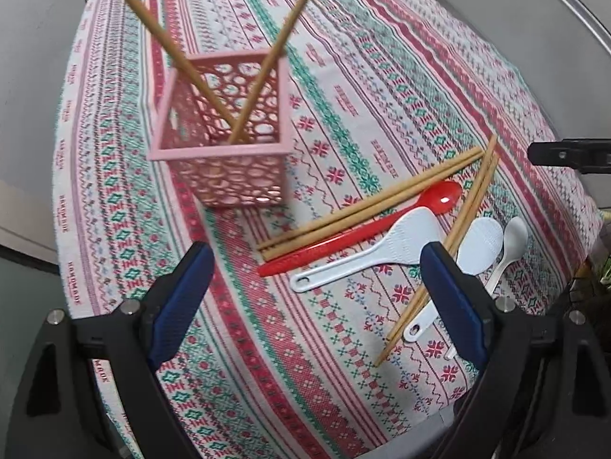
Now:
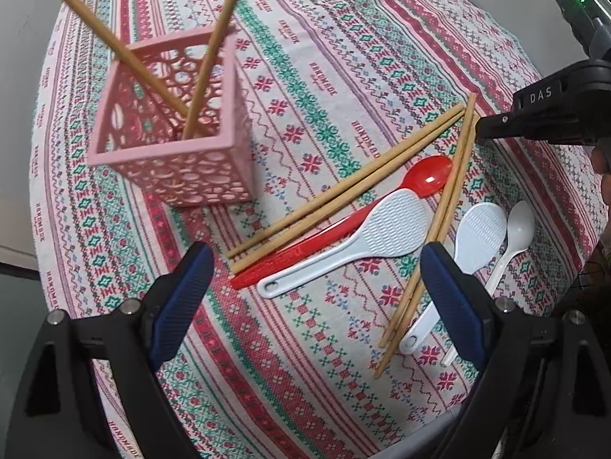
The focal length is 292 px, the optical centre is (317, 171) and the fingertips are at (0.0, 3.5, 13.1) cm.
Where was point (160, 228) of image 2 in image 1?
[192, 226]
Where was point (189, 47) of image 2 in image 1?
[242, 64]
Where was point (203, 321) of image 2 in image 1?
[232, 312]
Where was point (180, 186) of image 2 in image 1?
[223, 187]
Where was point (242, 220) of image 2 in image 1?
[272, 222]
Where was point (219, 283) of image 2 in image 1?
[249, 278]
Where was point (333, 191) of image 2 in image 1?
[359, 203]
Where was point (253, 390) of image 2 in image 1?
[275, 379]
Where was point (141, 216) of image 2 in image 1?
[174, 214]
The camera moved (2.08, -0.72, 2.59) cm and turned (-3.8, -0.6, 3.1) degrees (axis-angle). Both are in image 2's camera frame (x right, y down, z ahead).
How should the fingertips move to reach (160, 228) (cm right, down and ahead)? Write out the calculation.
Match in image 1: (192, 226)
Lens distortion: too large to triangulate
Estimated depth ≈ 18.0 cm
Right of the camera ≈ -11.0 cm
Down from the camera ≈ 4.0 cm
From the fingertips = (right, down, depth) − fingertips = (-11.0, 4.0, 18.0) − (0.0, 3.5, 13.1) = (-11.0, 0.5, 4.9) cm
Would the fingertips close on that exact spot? no
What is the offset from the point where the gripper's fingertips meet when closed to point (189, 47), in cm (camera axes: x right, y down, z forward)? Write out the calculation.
Match in image 1: (242, 64)
Lens distortion: too large to triangulate
Estimated depth ≈ 13.9 cm
Right of the camera ≈ -7.0 cm
Down from the camera ≈ -6.8 cm
From the fingertips = (right, down, depth) − fingertips = (-7.0, -6.8, 13.9) − (0.0, 3.5, 13.1) = (-7.0, -10.3, 0.8) cm
Would the fingertips close on that exact spot? no
